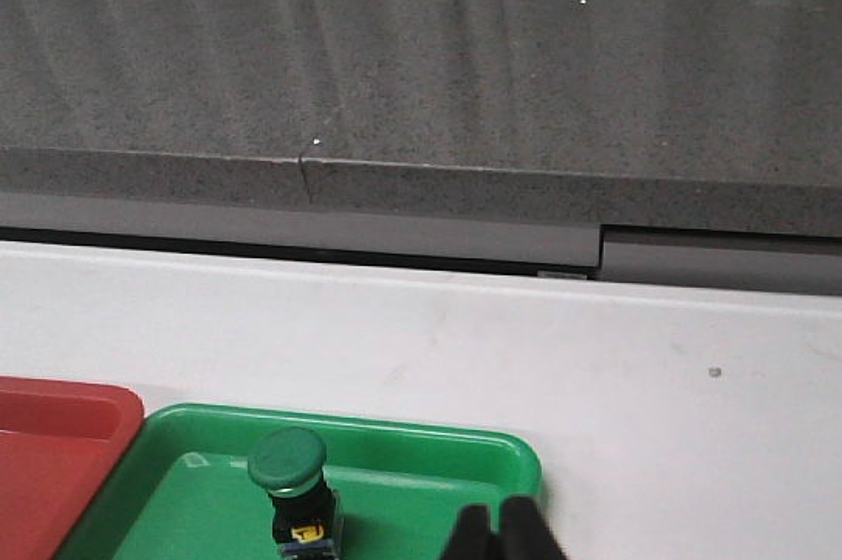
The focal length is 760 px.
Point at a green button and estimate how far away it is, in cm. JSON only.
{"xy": [287, 458], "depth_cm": 37.5}
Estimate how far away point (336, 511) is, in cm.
42.0
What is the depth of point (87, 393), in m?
0.49
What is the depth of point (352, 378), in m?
0.53
